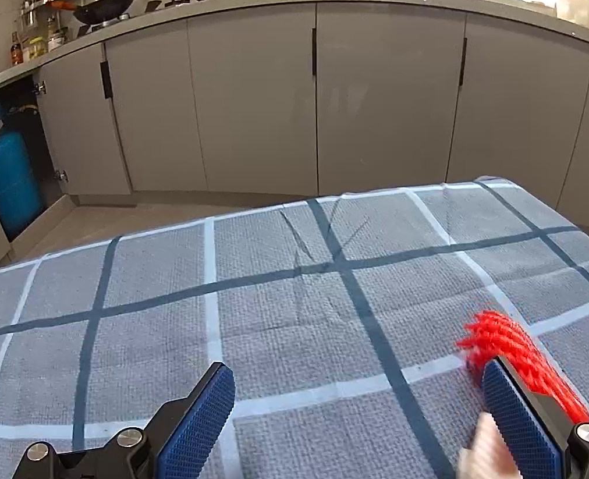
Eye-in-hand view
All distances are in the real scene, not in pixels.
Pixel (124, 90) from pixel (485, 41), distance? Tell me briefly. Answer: roughly 123.0 centimetres
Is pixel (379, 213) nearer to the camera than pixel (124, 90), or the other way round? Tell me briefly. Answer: Pixel (379, 213).
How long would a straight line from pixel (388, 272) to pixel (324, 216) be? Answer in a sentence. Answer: It comes to 9.2 centimetres.
